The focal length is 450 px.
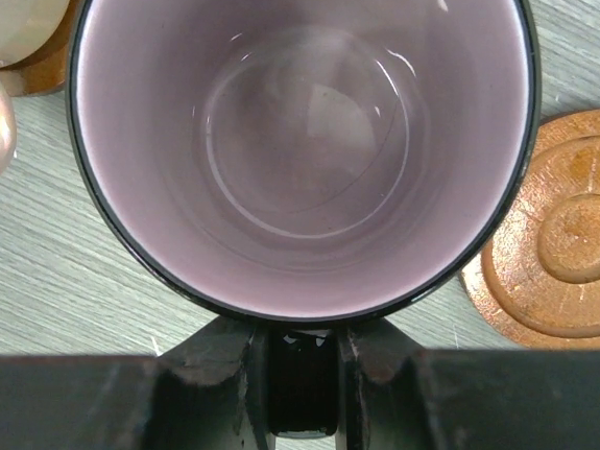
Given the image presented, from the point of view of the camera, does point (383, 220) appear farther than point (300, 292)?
Yes

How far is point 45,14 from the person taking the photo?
0.16m

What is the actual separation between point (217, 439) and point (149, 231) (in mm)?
46

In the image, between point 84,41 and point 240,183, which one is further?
point 240,183

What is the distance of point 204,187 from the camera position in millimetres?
132

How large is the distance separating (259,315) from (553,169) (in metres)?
0.15

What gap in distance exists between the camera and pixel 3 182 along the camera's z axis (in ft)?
0.69

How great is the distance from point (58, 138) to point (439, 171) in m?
0.17

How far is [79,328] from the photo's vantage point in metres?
0.23

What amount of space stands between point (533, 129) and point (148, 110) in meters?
0.08

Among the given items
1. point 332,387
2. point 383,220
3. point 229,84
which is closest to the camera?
point 332,387

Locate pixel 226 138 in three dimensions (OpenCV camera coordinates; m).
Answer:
(-0.026, -0.031, 0.160)

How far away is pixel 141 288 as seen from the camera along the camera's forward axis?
21.9cm

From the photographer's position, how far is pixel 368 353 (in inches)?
3.11

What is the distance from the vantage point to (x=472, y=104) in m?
0.10

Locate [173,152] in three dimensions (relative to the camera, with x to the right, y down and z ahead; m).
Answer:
(-0.033, -0.019, 0.121)

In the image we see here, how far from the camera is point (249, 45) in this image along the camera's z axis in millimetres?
150

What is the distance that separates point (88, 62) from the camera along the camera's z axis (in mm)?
84

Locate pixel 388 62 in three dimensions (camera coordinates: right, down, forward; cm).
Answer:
(3.0, -5.5, 15.1)

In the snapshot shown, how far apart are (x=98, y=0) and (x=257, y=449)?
0.09 m

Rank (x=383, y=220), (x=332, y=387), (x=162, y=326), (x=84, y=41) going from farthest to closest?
(x=162, y=326) > (x=383, y=220) > (x=332, y=387) > (x=84, y=41)

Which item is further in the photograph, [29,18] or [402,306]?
[29,18]
